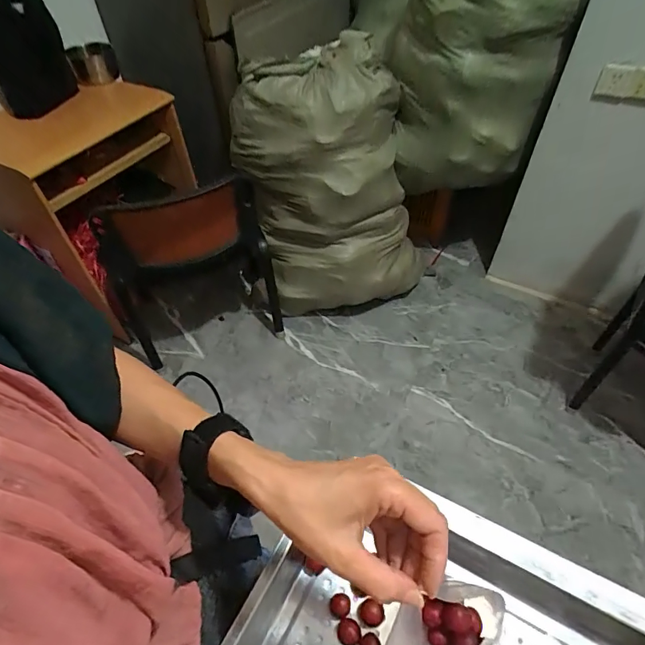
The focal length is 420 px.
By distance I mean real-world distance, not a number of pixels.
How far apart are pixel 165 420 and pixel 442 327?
5.460 feet

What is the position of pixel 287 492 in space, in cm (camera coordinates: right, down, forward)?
(-2.3, 11.1, 27.3)

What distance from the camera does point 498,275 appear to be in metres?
2.171

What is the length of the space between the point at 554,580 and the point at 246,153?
4.753 ft

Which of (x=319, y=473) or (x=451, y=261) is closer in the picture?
(x=319, y=473)

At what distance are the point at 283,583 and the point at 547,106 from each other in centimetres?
200.7

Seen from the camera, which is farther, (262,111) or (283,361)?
(283,361)

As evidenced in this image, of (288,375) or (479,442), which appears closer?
(479,442)

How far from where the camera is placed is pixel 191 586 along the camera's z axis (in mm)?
364

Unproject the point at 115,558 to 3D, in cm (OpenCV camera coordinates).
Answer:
(-11.3, 12.9, 22.8)

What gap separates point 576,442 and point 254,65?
1.659m

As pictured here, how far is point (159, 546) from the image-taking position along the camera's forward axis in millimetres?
281

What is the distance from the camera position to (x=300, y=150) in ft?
4.380

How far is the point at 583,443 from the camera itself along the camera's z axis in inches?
58.68

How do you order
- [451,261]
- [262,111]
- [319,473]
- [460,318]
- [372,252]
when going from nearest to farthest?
[319,473] → [262,111] → [372,252] → [460,318] → [451,261]

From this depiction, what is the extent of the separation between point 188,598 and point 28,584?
0.692 feet

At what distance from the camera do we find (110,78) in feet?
5.079

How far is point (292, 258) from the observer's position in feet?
5.442

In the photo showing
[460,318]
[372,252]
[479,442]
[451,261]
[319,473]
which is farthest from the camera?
[451,261]

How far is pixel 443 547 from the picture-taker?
260 mm

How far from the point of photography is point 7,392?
20.2 centimetres

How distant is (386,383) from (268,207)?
80.7cm

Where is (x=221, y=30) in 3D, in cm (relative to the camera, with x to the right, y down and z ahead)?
(-30.4, -88.0, 125.8)
